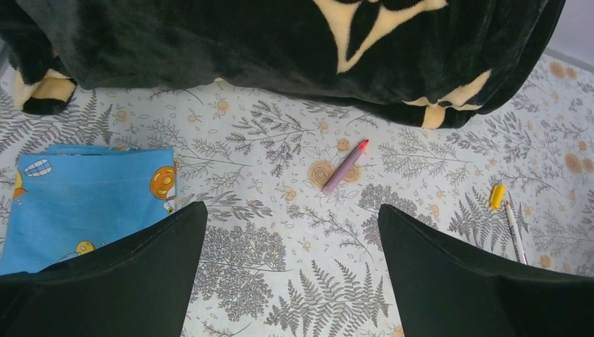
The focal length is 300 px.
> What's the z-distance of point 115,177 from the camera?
0.313 metres.
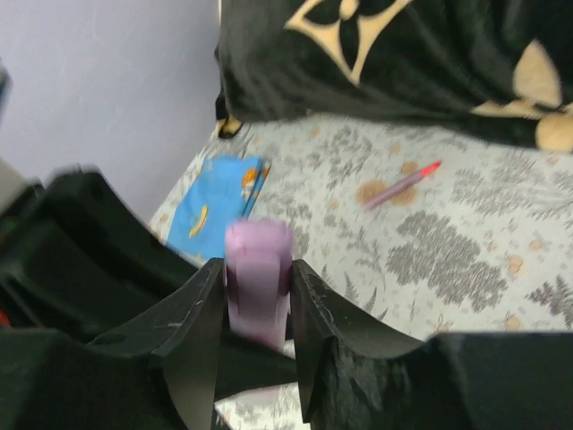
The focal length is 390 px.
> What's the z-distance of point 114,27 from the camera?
0.612 metres.
